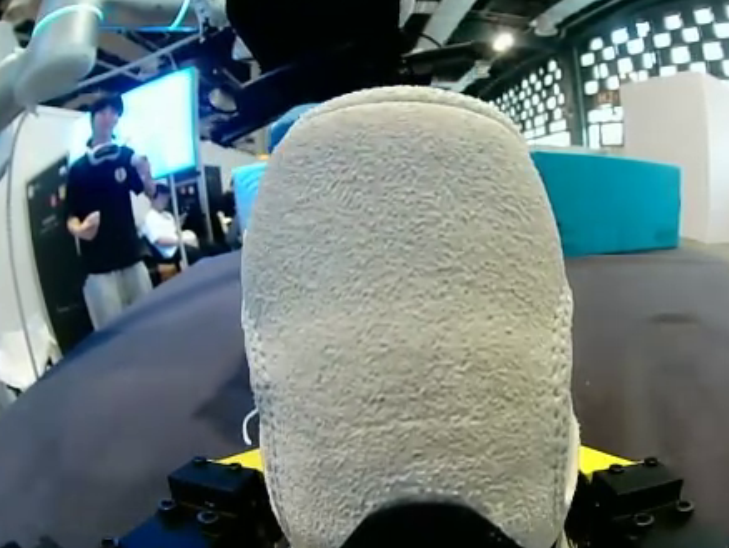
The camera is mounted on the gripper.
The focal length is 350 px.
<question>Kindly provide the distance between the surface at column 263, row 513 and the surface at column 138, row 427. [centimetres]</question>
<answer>16.4 cm</answer>
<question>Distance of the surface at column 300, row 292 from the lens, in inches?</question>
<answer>2.6 in</answer>
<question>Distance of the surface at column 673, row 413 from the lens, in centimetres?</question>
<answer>10.9 cm</answer>
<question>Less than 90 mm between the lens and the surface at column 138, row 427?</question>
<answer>no</answer>
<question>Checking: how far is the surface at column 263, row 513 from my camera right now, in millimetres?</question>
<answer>71 mm</answer>
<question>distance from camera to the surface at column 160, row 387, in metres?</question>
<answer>0.226 m</answer>
